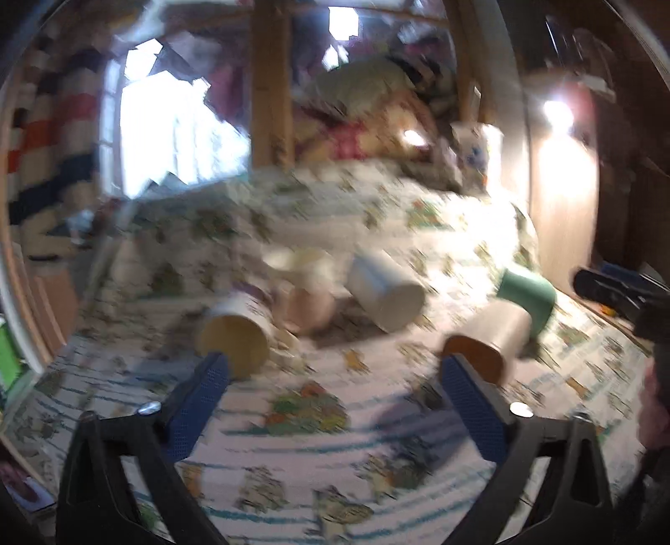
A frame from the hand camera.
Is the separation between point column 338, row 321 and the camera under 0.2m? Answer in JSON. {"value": false}
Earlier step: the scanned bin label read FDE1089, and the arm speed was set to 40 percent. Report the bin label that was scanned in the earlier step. The scanned bin label was FDE1089.
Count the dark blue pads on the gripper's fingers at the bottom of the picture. There are two dark blue pads.
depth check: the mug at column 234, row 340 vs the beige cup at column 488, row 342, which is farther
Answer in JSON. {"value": "mug"}
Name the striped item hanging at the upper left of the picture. A striped curtain or cloth.
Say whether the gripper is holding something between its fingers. No, there is nothing between the gripper's fingers.
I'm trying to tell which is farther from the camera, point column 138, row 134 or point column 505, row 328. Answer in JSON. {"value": "point column 138, row 134"}
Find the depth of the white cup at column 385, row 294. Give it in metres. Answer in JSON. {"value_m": 0.285}
